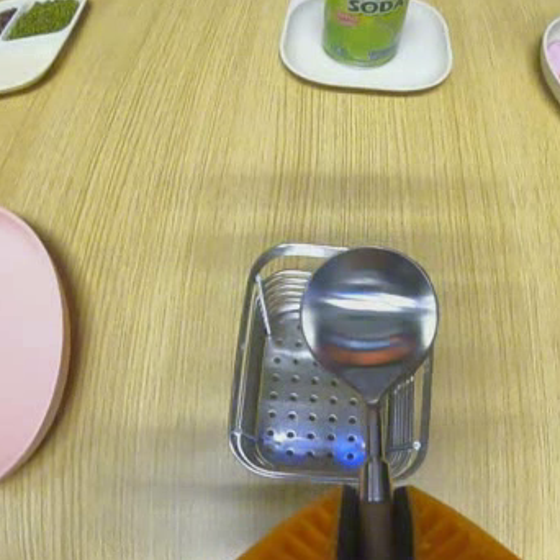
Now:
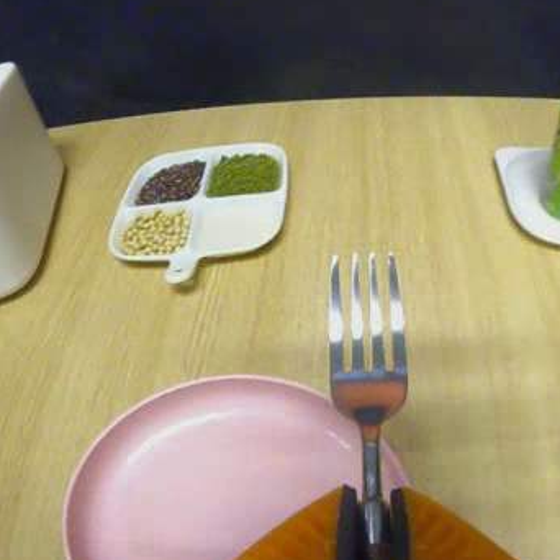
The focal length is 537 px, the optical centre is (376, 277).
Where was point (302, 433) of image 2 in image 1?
[8, 258]
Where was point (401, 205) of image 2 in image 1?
[178, 43]
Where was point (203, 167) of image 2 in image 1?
[14, 14]
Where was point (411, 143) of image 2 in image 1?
out of view
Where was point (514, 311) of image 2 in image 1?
[244, 149]
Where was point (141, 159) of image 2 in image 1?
out of view
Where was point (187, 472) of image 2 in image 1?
out of view
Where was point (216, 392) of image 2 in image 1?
out of view
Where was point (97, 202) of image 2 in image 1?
out of view
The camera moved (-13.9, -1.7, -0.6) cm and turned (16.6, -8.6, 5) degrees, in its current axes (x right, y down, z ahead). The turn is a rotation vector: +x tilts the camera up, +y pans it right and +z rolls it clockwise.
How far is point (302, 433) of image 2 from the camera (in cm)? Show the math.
Match in image 1: (8, 258)
Lens distortion: too large to triangulate
Depth ≈ 30.7 cm
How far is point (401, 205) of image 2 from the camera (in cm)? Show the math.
Match in image 1: (178, 43)
Lens distortion: too large to triangulate
Depth ≈ 46.5 cm
